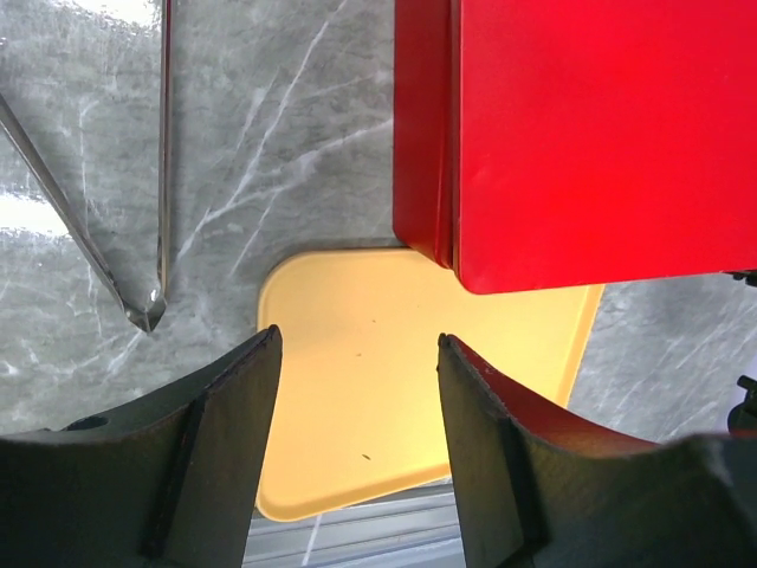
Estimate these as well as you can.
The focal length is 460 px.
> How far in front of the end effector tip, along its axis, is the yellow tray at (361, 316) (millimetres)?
110
